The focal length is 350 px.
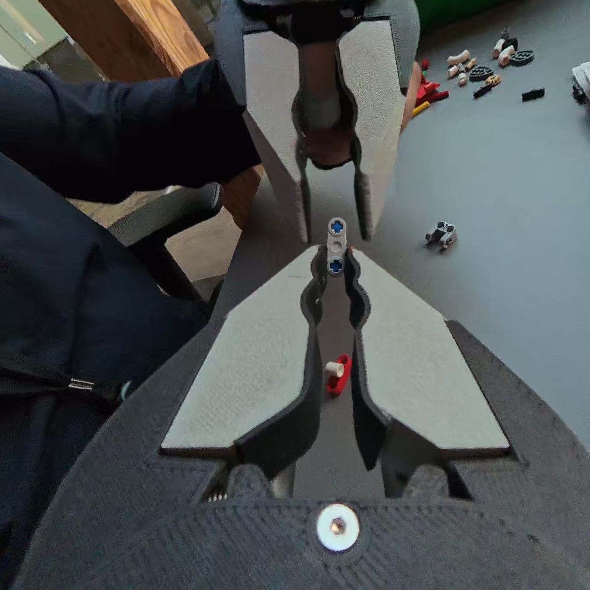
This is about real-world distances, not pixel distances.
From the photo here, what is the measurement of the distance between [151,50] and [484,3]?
718 millimetres

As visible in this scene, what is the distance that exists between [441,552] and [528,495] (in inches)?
0.79

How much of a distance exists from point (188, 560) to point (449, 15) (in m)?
0.535

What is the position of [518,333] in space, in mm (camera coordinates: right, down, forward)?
(117, 19, 170)

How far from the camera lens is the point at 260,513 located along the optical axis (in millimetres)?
53

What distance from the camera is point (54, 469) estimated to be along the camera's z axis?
0.267 metres

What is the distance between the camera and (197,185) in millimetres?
421

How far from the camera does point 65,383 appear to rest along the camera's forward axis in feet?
0.906

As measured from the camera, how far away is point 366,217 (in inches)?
5.55

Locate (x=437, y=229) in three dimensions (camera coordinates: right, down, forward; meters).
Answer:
(0.097, -0.045, 0.225)

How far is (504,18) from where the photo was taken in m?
0.340

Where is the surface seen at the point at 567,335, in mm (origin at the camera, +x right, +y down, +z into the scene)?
(134, 19, 157)

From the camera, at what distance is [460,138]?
27.4 centimetres

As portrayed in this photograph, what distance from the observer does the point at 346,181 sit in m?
0.323

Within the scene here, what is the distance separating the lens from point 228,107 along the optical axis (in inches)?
12.46
